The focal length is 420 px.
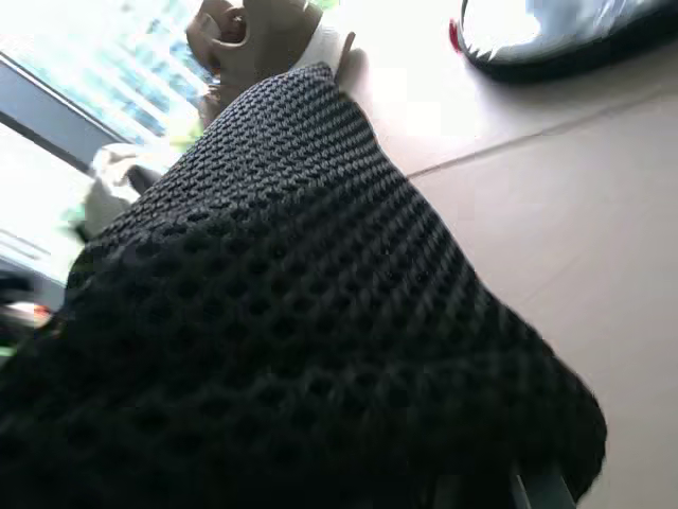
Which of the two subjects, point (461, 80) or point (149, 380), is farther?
point (461, 80)

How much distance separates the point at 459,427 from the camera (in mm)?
67

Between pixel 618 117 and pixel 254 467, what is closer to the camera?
pixel 254 467

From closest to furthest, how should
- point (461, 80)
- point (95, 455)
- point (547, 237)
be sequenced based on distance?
point (95, 455) < point (547, 237) < point (461, 80)

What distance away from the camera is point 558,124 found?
0.794ft

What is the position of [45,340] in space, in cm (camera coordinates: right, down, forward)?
(-4.5, 1.3, 6.6)

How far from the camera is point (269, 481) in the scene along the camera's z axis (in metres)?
0.06

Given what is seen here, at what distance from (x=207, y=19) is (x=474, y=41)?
342 mm

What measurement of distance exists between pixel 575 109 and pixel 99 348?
0.26 meters

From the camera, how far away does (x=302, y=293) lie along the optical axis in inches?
3.03

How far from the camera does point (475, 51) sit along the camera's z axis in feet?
0.97

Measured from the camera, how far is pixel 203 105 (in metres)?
0.54

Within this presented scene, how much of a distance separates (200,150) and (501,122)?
23.0 cm

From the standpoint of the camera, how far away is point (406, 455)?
0.07m

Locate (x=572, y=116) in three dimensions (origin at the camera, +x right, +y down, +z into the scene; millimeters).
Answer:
(134, -79, 238)

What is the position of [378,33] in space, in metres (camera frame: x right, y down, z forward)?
(0.051, -0.260, 0.491)

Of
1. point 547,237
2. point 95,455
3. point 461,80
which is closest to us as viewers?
point 95,455

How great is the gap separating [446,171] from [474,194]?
3.7cm

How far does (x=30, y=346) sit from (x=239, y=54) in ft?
1.74

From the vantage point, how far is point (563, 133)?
9.32 inches

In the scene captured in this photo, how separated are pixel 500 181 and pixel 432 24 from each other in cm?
23.8

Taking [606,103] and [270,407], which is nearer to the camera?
[270,407]

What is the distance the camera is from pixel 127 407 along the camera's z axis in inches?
2.47
